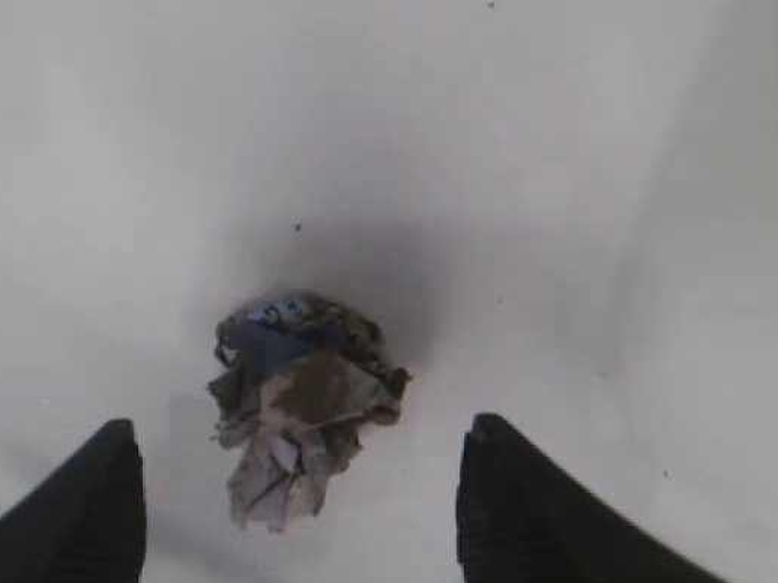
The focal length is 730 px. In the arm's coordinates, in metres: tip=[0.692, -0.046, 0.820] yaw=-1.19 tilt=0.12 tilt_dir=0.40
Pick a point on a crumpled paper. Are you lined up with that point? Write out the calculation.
Crumpled paper: at (302, 404)
Where the gripper would land: (297, 434)
Offset right in the picture ≈ 0.002 m
Offset up in the picture ≈ 0.005 m
Picture right, in the arm's axes = (cos(yaw), sin(yaw)) = (cos(-1.19), sin(-1.19)) = (0.372, -0.928)
Picture up, in the arm's axes = (-sin(yaw), cos(yaw)) = (0.928, 0.372)
Move = offset right * picture right + offset up * picture up = 0.002 * (0.372, -0.928) + 0.005 * (0.928, 0.372) = (0.005, 0.000) m
New position = tip + move = (0.692, -0.046) + (0.005, 0.000) = (0.697, -0.046) m
Distance to move = sqrt(0.005^2 + 0.000^2) = 0.005 m
Lined up (within 0.02 m)? 0.005 < 0.02, so yes
